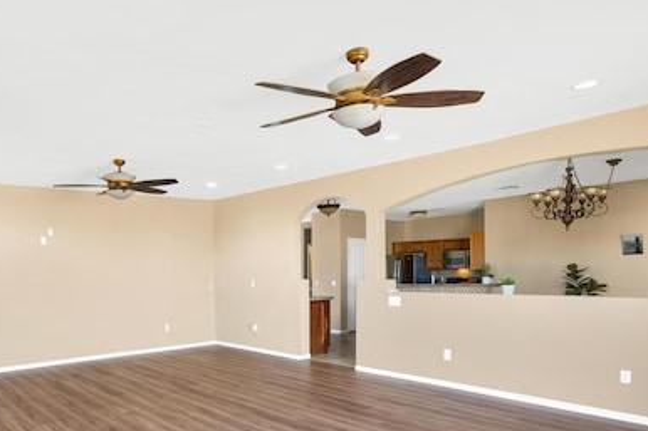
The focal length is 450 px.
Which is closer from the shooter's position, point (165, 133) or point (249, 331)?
point (165, 133)

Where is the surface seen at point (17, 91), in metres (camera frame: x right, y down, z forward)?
(-2.17, -0.88, 3.05)

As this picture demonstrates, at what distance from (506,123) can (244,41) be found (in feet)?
9.14

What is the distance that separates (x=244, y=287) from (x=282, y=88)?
562cm

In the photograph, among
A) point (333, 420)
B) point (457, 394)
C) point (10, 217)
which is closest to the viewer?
point (333, 420)

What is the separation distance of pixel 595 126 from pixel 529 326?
196cm

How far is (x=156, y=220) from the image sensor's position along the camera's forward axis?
7612 millimetres

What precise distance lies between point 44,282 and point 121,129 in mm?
3599

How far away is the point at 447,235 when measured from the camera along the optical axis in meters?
11.0

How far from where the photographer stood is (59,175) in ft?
18.4

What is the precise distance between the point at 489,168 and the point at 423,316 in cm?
184

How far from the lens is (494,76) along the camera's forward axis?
3.45m

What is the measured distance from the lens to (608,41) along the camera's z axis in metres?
3.06

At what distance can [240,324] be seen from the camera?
25.5 ft

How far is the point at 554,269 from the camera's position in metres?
8.43

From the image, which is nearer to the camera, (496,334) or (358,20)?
(358,20)

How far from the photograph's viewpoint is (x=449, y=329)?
5.42m

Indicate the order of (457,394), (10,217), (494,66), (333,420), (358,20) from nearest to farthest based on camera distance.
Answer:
(358,20) < (494,66) < (333,420) < (457,394) < (10,217)

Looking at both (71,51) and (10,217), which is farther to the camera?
(10,217)

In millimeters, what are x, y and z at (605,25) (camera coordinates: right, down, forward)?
(1492, -1003, 2882)

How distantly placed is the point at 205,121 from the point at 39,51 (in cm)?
153

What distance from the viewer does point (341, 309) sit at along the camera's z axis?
32.2ft

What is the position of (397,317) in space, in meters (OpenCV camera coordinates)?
(0.89, 1.32, 5.84)
